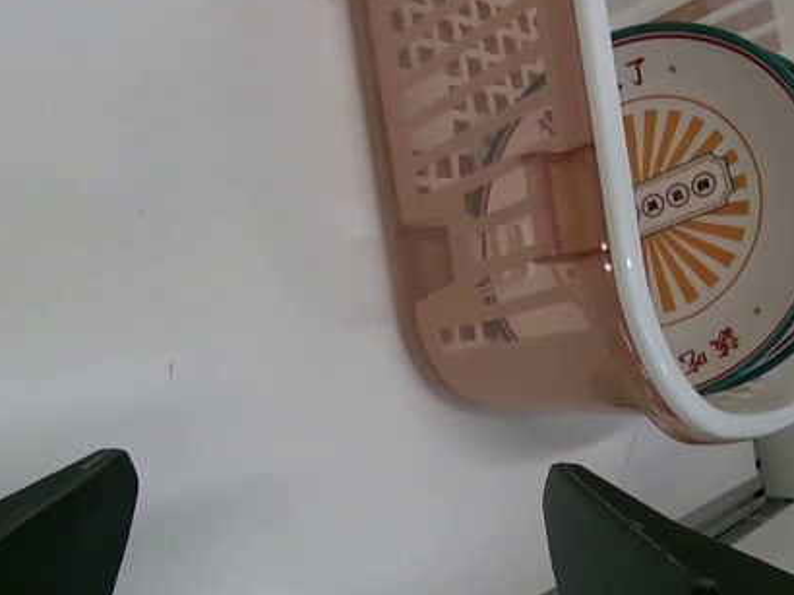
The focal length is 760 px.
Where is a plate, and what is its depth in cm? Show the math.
Pixel: (729, 148)
Endpoints: (711, 28), (761, 362)
Apparent size = sqrt((761 - 711)**2 + (362 - 28)**2) = 338 px
Real size ~ 16.3 cm
Depth = focal length * real size / apparent size = 760 * 16.3 / 338 = 36.7 cm
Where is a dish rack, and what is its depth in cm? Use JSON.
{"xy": [479, 10], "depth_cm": 35.7}
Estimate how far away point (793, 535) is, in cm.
77.8
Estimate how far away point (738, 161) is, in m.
0.375
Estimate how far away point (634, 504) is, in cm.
11.1
